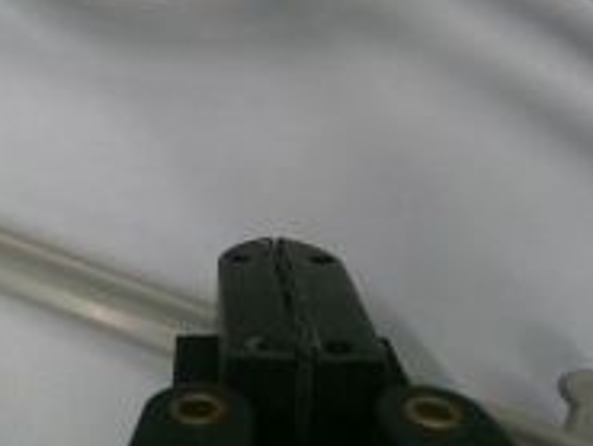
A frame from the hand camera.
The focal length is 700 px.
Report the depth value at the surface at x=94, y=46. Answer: 14.2 cm
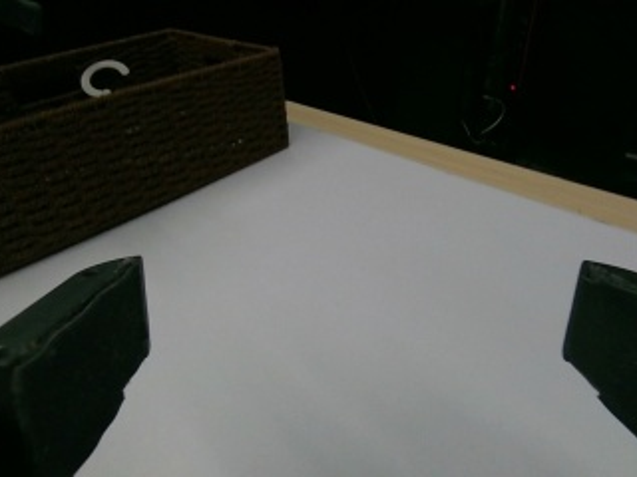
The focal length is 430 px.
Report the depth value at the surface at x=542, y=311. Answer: 30.5 cm
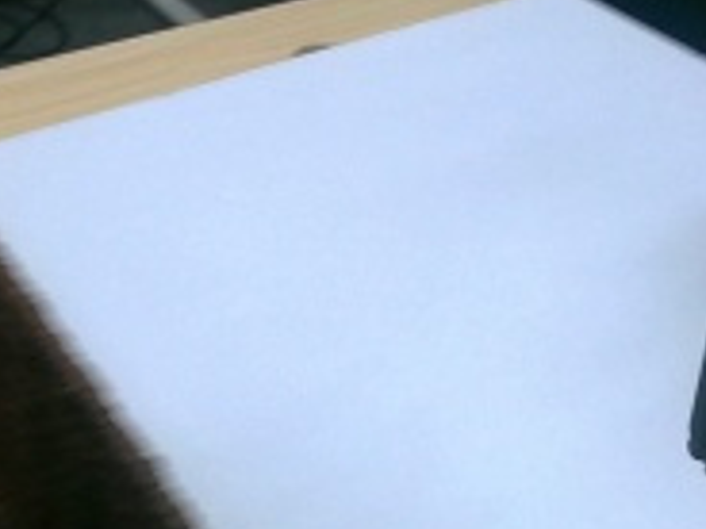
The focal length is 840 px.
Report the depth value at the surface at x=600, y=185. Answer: 49.8 cm
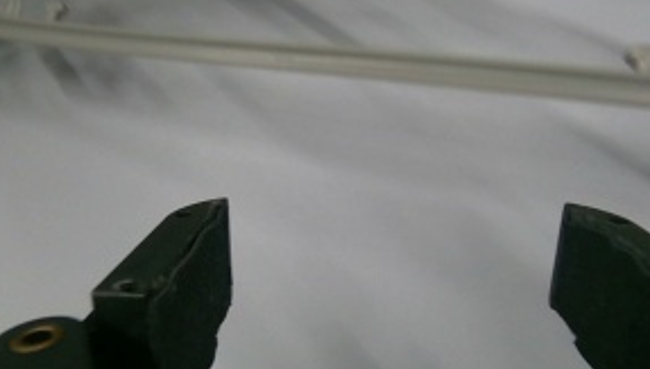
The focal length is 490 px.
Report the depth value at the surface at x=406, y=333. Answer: 16.5 cm
